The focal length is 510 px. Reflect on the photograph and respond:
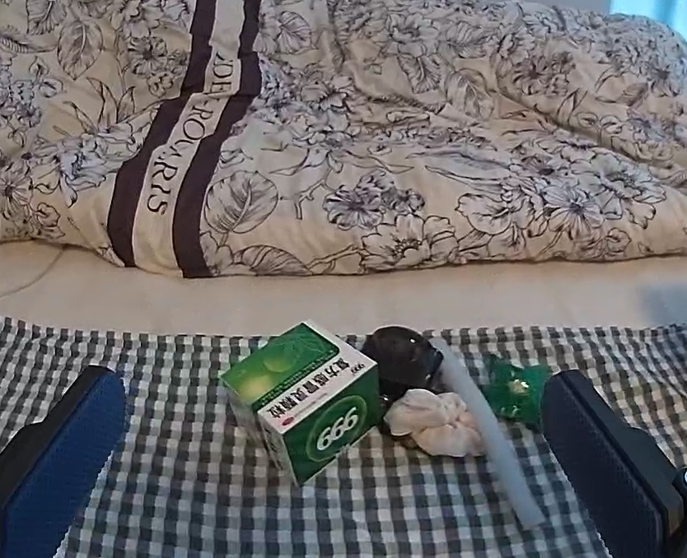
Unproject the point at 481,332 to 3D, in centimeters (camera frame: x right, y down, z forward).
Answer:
(13.9, 5.5, 50.1)

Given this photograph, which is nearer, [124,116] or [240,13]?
[124,116]

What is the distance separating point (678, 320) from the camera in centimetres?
51.1

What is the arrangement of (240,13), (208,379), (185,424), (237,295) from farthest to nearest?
1. (240,13)
2. (237,295)
3. (208,379)
4. (185,424)

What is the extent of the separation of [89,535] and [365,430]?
0.773 ft

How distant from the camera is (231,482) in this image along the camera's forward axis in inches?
14.54

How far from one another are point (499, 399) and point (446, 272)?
21.2 cm

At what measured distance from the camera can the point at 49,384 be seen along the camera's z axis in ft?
1.389

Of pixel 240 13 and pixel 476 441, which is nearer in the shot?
pixel 476 441

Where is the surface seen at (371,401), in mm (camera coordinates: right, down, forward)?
(22, 95, 386)

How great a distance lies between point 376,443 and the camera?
407mm

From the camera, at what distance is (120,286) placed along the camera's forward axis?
566mm

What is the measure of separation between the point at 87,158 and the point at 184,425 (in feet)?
1.279

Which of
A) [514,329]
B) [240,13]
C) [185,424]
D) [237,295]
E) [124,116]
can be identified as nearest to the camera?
[185,424]

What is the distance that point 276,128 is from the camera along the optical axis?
715mm

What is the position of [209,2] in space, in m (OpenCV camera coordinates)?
(-0.228, -0.465, 0.750)

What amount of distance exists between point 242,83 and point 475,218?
43.9 centimetres

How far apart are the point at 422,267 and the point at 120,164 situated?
0.402m

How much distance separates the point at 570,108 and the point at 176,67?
629 mm

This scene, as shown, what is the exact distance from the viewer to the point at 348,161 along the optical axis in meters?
0.658

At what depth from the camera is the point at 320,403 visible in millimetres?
343

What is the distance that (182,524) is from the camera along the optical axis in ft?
1.096

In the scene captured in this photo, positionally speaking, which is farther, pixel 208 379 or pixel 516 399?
pixel 208 379
